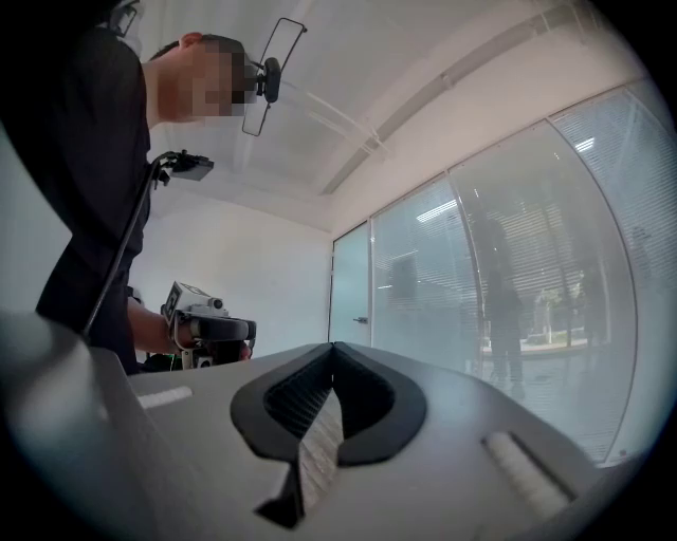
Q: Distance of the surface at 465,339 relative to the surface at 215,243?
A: approx. 8.9 feet
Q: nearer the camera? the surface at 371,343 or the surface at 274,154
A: the surface at 371,343
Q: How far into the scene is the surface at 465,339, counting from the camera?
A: approx. 2.7 feet
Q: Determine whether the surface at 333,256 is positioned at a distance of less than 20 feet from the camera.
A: yes
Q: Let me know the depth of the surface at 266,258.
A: approx. 6.8 feet
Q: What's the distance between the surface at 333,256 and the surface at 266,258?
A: approx. 3.4 feet
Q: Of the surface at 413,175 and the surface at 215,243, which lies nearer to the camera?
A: the surface at 413,175
